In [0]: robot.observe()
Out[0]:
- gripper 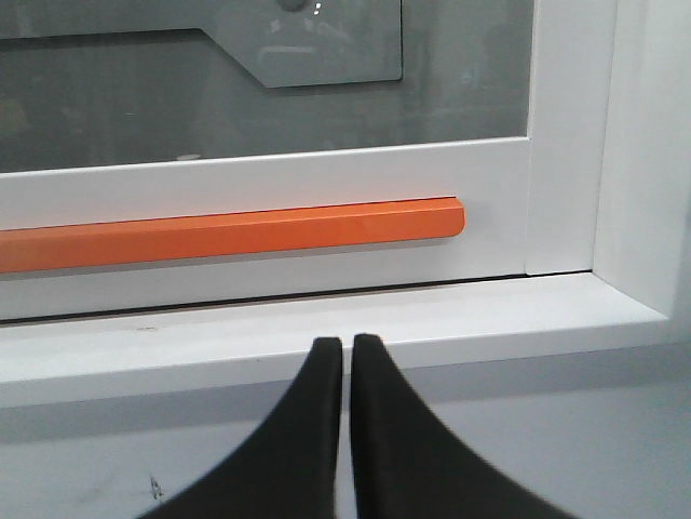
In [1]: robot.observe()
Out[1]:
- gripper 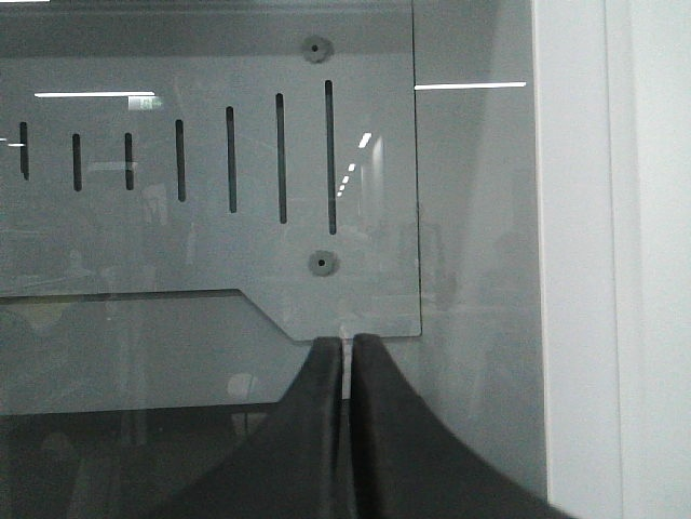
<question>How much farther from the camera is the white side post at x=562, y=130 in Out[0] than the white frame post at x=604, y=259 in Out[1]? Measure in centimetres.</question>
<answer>5.5 cm</answer>
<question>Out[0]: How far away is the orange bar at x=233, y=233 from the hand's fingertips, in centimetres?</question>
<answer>24.8 cm</answer>
